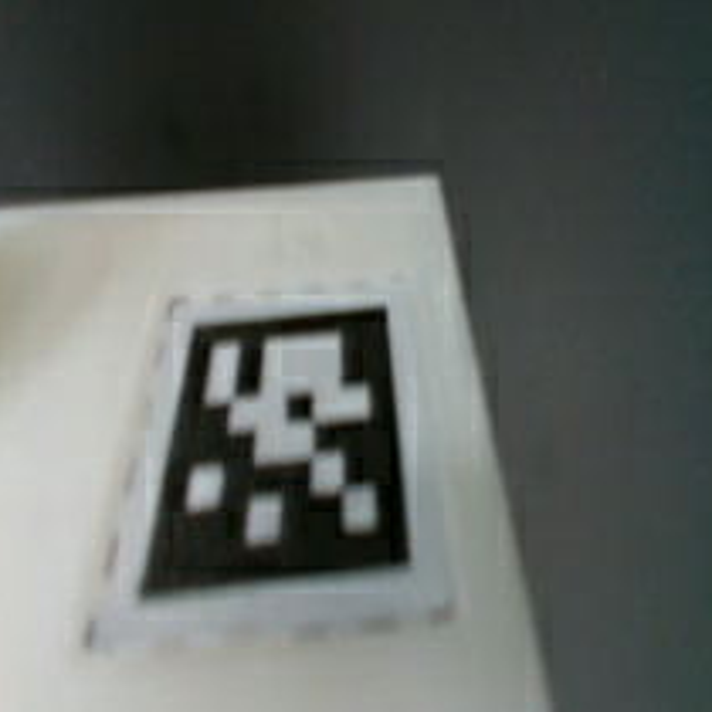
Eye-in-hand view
the point at column 428, row 113 distance from viewpoint:
13.3 centimetres
the point at column 537, row 76 distance from viewpoint:
13.3 centimetres
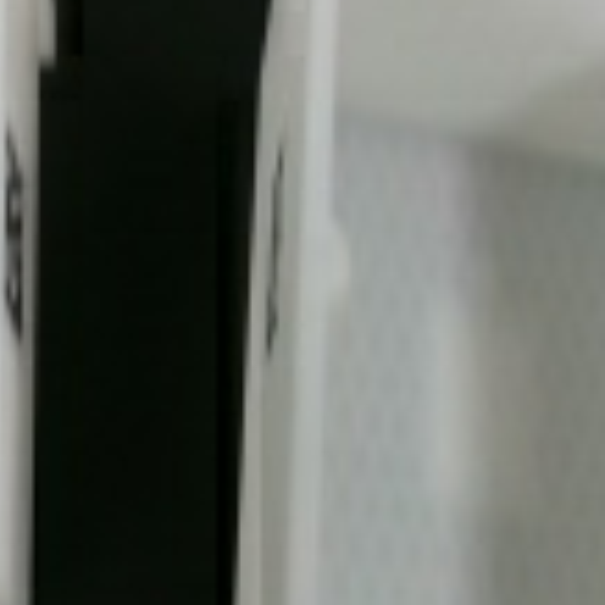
the point at column 91, row 246 distance from viewpoint:
20.5 centimetres
the point at column 2, row 202 distance from viewpoint:
16.1 centimetres
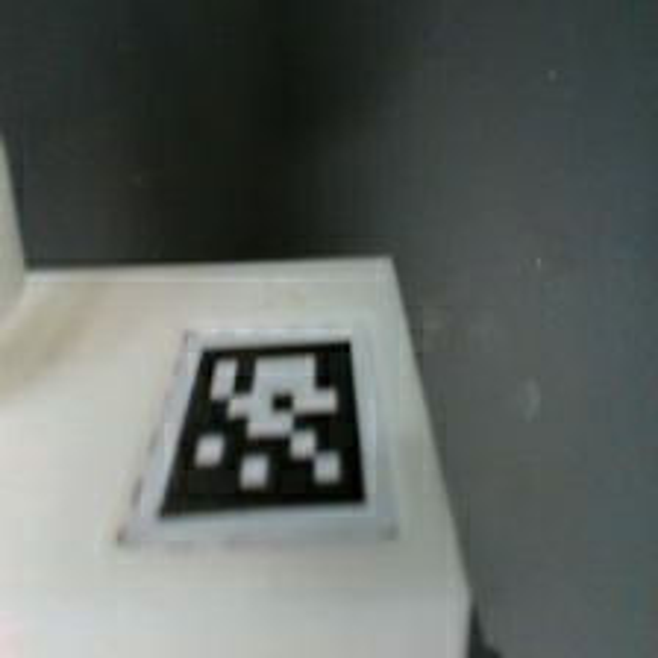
the point at column 36, row 71 distance from viewpoint:
11.2 centimetres
the point at column 606, row 380 distance from viewpoint:
13.2 centimetres
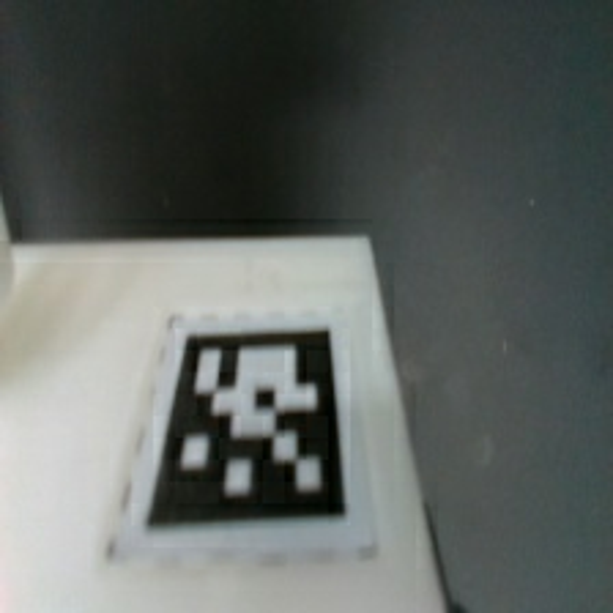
the point at column 203, row 102 distance from viewpoint:
11.2 centimetres
the point at column 422, row 406 distance from viewpoint:
14.1 centimetres
